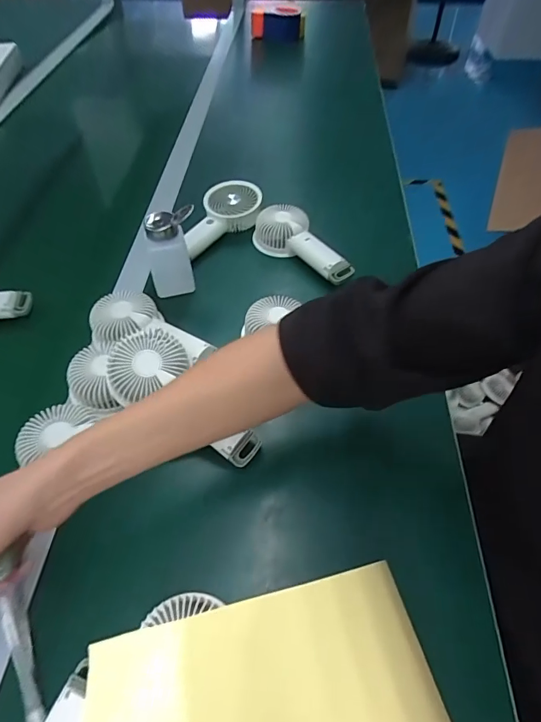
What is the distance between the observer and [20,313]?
1.834 ft

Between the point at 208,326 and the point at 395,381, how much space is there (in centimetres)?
32.0

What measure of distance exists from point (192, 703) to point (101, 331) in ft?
1.294

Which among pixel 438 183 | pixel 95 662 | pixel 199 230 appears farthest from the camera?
pixel 438 183

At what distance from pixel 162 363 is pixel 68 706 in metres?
0.280

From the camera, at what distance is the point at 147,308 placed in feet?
1.757

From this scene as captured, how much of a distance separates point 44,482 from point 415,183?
1.799m

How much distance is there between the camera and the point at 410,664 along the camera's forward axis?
284mm

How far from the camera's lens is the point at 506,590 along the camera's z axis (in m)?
0.318

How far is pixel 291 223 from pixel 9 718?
62.4cm

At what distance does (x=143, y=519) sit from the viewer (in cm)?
48.3

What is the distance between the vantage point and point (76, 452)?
12.63 inches

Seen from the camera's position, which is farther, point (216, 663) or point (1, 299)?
point (1, 299)

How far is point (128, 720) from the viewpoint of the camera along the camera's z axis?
21.8cm

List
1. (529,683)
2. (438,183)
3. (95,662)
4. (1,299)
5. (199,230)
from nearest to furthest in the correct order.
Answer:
(95,662) → (529,683) → (1,299) → (199,230) → (438,183)

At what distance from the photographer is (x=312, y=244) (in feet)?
1.990

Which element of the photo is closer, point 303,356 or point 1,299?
point 303,356

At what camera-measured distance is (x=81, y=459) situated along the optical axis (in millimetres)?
322

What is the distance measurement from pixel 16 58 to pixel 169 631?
1.340 meters

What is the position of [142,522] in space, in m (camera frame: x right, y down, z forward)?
(-0.145, 0.182, 0.483)

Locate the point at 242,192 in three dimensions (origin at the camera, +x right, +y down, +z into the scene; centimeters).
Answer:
(-4.4, -26.1, 66.1)

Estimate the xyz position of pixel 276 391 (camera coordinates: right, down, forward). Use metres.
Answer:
(0.005, 0.026, 0.362)

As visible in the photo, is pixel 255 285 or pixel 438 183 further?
pixel 438 183
